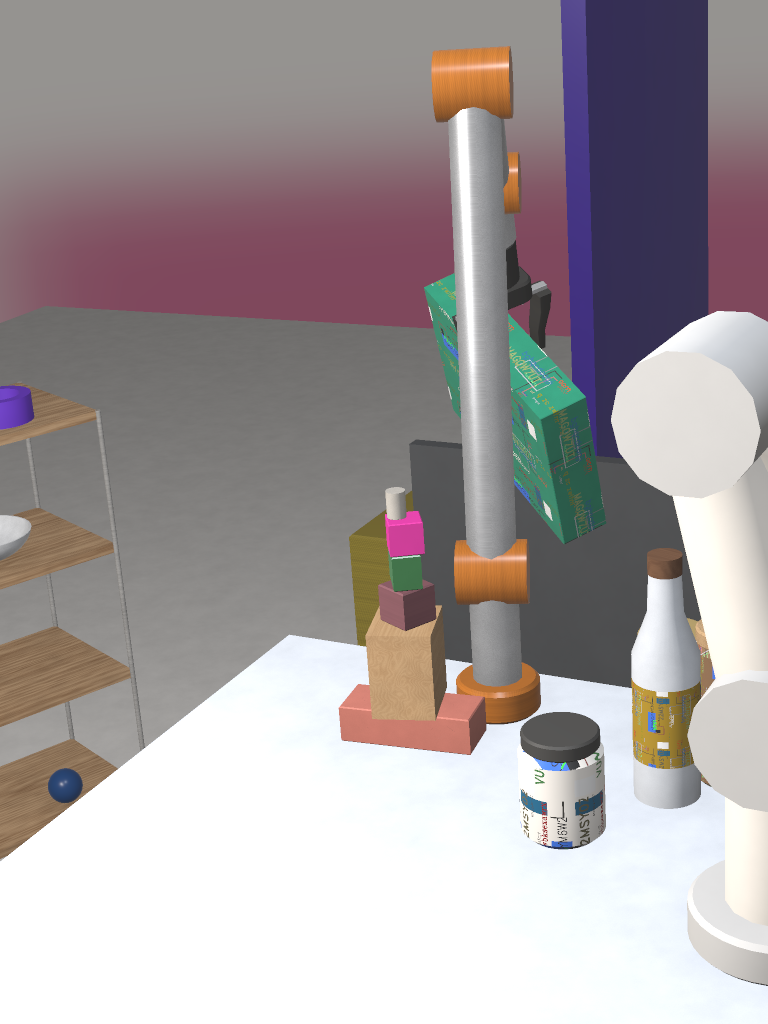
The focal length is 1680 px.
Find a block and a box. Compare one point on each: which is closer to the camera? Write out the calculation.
Block: pixel (407, 605), depth ≈ 157.3 cm
Box: pixel (537, 424), depth ≈ 183.7 cm
Depths: 157.3 < 183.7
Closer: block
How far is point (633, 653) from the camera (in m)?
1.47
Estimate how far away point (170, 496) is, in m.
4.96
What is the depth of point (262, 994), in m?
1.28
